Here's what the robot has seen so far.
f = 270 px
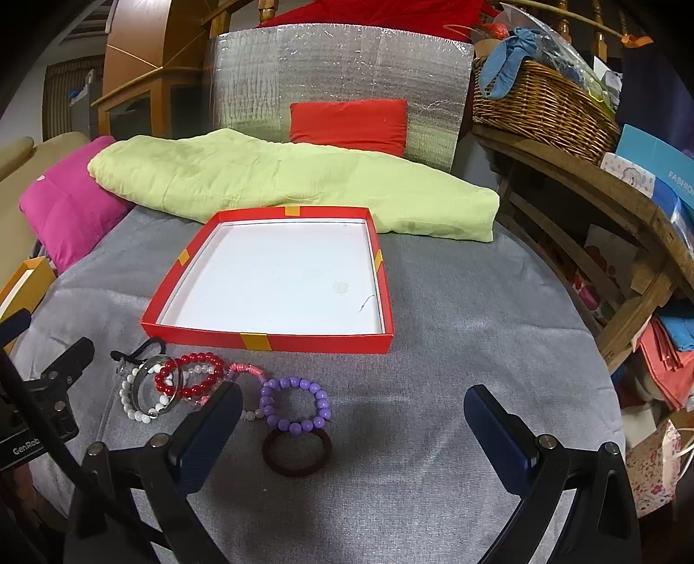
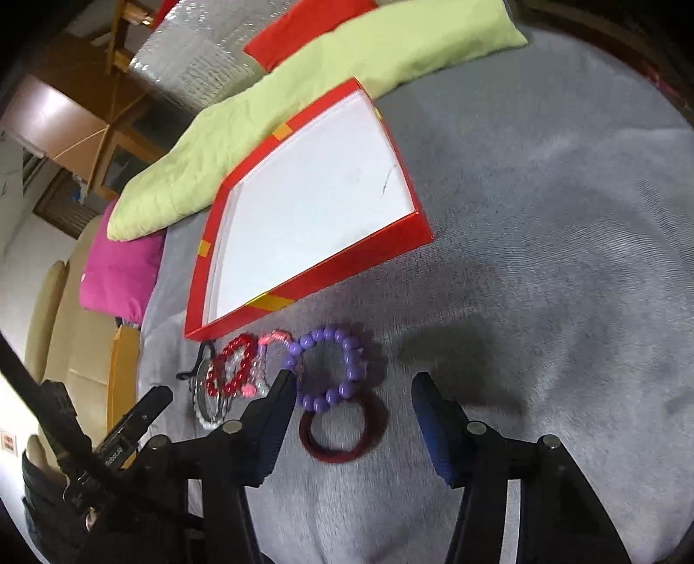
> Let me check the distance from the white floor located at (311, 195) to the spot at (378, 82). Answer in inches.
7.3
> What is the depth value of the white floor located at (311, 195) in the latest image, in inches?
9.1
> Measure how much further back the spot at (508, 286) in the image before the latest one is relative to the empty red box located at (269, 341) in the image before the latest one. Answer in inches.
5.5
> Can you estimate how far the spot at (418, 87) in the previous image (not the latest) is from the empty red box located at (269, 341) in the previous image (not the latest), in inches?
37.6
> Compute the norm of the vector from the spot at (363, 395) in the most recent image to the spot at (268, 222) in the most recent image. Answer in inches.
8.0
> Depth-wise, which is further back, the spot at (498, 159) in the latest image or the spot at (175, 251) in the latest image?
spot at (175, 251) in the latest image
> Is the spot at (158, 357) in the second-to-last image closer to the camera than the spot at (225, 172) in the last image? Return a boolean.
true
